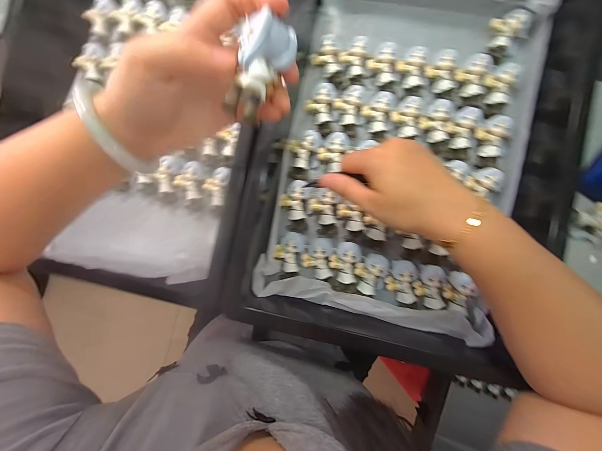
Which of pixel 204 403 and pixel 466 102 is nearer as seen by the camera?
pixel 204 403

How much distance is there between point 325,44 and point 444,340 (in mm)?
380

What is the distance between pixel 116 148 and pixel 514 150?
400 millimetres

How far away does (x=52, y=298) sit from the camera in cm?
105.1

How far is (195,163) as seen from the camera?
1.103ft

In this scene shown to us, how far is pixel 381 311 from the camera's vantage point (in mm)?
288

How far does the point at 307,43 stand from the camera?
0.348 meters

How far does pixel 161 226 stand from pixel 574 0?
554 millimetres

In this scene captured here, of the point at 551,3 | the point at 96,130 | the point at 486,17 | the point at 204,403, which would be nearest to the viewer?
the point at 96,130

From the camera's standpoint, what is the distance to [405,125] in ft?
1.058

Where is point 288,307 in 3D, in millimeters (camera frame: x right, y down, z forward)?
(-15, 99, 310)

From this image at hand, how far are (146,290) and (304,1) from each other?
39.4cm

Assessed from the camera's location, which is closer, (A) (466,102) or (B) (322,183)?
(B) (322,183)

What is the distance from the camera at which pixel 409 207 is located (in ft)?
0.637

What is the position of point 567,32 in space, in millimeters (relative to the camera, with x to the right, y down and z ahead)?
(314, -227, 305)

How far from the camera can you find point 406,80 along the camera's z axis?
0.331 metres

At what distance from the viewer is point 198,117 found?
0.185 meters

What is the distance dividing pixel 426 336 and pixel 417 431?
0.433m

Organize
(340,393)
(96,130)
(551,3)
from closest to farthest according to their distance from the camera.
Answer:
(96,130) < (340,393) < (551,3)

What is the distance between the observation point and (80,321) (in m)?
1.124

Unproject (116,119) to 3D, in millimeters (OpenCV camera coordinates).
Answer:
(-111, -64, 156)

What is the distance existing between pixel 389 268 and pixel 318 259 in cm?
8.8

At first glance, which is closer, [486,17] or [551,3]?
[551,3]
